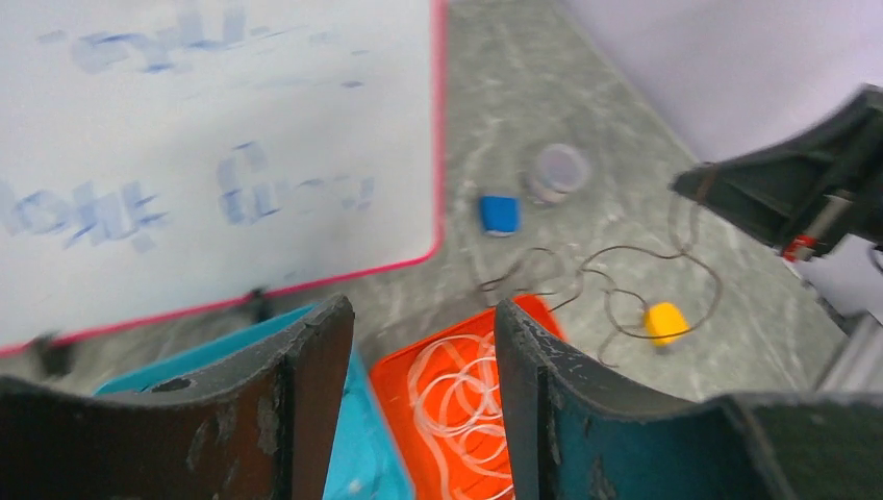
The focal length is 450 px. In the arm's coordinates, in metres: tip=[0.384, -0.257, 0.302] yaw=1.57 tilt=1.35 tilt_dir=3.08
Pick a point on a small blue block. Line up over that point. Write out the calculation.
Small blue block: pixel (498, 207)
Spot straight below the gripper: (347, 410)
Offset right in the picture ≈ 0.144 m
Offset up in the picture ≈ 0.219 m
Picture right, in the arm's axes = (cos(yaw), sin(yaw)) = (cos(1.57), sin(1.57)) = (0.001, 1.000)
Picture up, in the arm's axes = (-sin(yaw), cos(yaw)) = (-1.000, 0.001)
Move = offset right * picture right + offset up * picture up = 0.144 * (0.001, 1.000) + 0.219 * (-1.000, 0.001) = (-0.219, 0.144) m
New position = tip + move = (0.384, -0.257) + (-0.219, 0.144) = (0.165, -0.113) m
Length of the move = sqrt((-0.219)^2 + 0.144^2) = 0.262 m
Lined up before the move (within 0.02 m)? 0.262 >= 0.02, so no
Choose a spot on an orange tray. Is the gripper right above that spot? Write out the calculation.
Orange tray: pixel (433, 379)
Spot straight below the gripper: (347, 410)
Offset right in the picture ≈ 0.078 m
Offset up in the picture ≈ 0.031 m
Picture right, in the arm's axes = (cos(yaw), sin(yaw)) = (cos(1.57), sin(1.57)) = (0.001, 1.000)
Picture up, in the arm's axes = (-sin(yaw), cos(yaw)) = (-1.000, 0.001)
Move = offset right * picture right + offset up * picture up = 0.078 * (0.001, 1.000) + 0.031 * (-1.000, 0.001) = (-0.031, 0.078) m
New position = tip + move = (0.384, -0.257) + (-0.031, 0.078) = (0.353, -0.179) m
Length of the move = sqrt((-0.031)^2 + 0.078^2) = 0.084 m
Lined up (within 0.02 m)? 0.084 >= 0.02, so no
